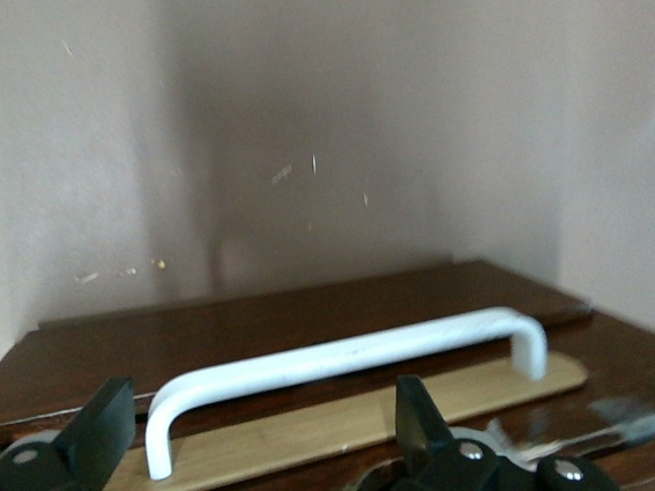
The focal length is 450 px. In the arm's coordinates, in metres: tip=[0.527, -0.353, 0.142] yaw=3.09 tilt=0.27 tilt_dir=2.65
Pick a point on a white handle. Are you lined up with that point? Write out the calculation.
White handle: pixel (242, 378)
Where the gripper would land: (265, 387)
Offset right in the image ≈ -0.008 m
Offset up in the image ≈ 0.006 m
Image right, in the arm's axes = (cos(yaw), sin(yaw)) = (cos(3.09), sin(3.09)) = (-0.999, 0.052)
Image up, in the arm's axes = (-sin(yaw), cos(yaw)) = (-0.052, -0.999)
Move = offset right × image right + offset up × image up = -0.008 × (-0.999, 0.052) + 0.006 × (-0.052, -0.999) = (0.008, -0.006) m
Goal = tip + move = (0.527, -0.353) + (0.008, -0.006) = (0.535, -0.359) m
Length of the move = √(0.008² + (-0.006)²) = 0.010 m
Lined up (within 0.02 m)? 0.010 < 0.02, so yes
